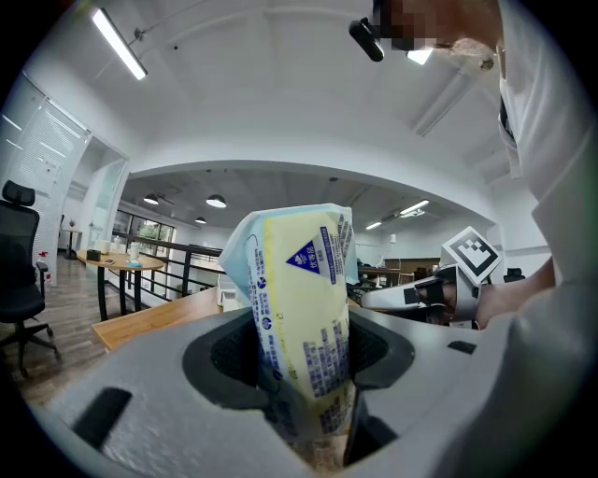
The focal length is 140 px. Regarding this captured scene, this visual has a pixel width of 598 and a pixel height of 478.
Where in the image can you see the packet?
(305, 308)

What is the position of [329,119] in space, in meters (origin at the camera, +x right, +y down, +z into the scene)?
(0.458, -1.795, 1.726)

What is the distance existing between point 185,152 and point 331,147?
2180 millimetres

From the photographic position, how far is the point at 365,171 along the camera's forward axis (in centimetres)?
159.9

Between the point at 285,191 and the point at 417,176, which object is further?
the point at 285,191

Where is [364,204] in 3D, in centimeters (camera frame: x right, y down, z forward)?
(266.0, -137.9, 530.5)

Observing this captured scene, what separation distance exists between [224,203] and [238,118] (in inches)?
82.31

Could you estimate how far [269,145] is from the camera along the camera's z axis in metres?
1.636

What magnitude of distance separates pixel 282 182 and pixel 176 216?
15.628ft

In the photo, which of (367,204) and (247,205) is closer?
(367,204)

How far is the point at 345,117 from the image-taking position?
5.706 ft

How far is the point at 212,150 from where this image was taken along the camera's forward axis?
161.9 centimetres

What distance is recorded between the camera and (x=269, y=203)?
622.4 centimetres

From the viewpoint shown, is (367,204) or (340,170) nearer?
(340,170)

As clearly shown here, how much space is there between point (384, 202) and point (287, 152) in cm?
465.7

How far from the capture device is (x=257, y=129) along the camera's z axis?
1.686m

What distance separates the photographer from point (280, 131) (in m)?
1.681

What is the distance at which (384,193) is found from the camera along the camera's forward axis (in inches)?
167.67
